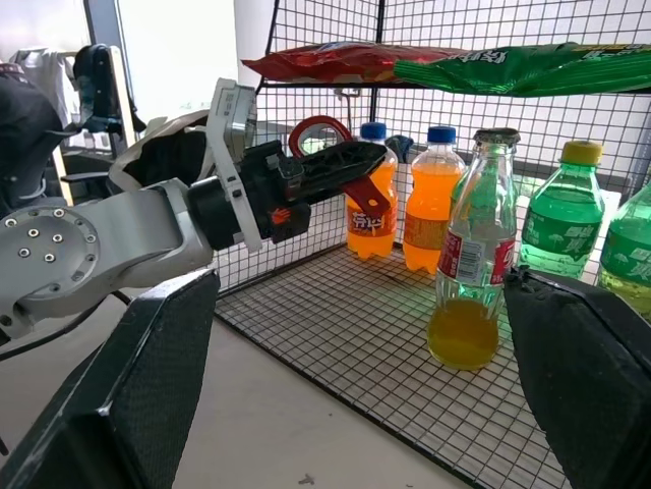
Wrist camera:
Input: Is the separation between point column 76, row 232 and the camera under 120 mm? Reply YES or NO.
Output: NO
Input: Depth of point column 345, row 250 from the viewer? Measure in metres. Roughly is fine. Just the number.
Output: 0.51
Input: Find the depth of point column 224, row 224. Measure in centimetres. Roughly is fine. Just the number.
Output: 25
